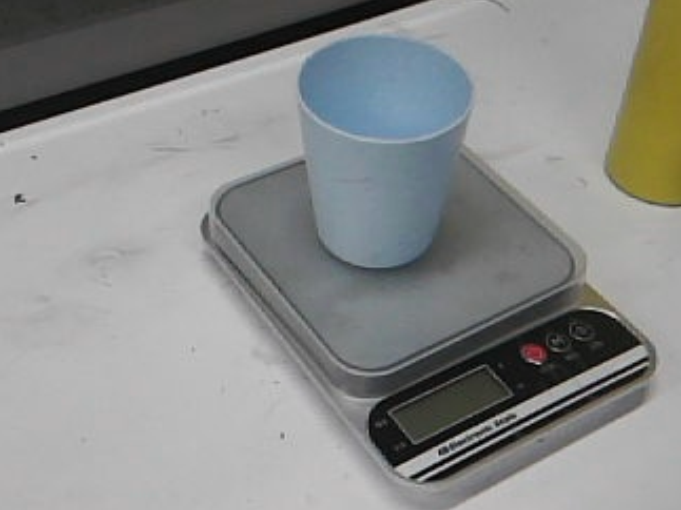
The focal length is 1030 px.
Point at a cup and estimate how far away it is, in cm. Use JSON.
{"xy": [386, 102], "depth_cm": 46.7}
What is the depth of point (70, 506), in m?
0.433
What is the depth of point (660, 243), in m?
0.558
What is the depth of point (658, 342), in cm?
50.8
